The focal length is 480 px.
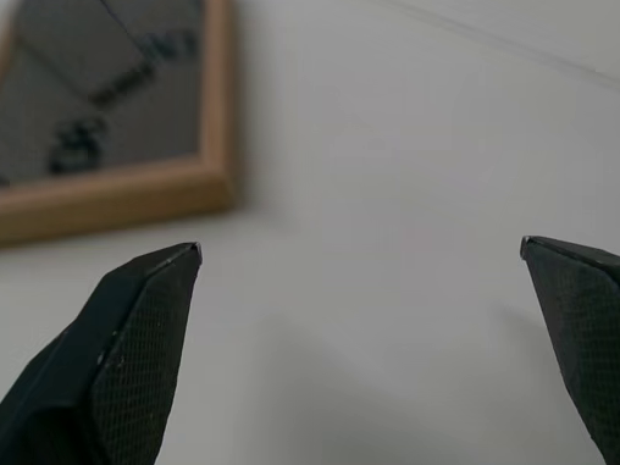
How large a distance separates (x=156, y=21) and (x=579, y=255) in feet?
0.622

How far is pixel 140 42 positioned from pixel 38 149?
0.062 metres

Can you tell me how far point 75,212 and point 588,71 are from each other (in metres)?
0.206

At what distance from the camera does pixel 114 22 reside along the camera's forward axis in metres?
0.204

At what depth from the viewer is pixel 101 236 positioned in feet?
0.550

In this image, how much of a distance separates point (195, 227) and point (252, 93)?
0.229 feet

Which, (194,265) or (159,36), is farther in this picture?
(159,36)

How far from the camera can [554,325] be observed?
9.1 cm

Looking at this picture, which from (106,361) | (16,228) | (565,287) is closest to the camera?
(106,361)

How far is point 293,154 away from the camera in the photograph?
17.9 centimetres

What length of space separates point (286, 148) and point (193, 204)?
42 millimetres

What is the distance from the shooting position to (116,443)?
0.209ft

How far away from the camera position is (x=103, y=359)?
0.201ft

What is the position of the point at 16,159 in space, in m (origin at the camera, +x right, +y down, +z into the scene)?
(-0.103, -0.026, 0.168)

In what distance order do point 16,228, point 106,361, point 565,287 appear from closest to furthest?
point 106,361 → point 565,287 → point 16,228

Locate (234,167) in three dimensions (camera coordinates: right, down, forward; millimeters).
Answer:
(-27, -23, 174)

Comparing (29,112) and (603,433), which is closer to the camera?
(603,433)

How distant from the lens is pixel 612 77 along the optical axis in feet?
0.627

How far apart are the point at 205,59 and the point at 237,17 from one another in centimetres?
6.1

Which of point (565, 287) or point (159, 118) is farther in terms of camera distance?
point (159, 118)

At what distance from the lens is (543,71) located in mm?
196

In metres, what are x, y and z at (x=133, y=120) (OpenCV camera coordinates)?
(-0.063, -0.040, 0.171)

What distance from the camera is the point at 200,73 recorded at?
7.11 inches
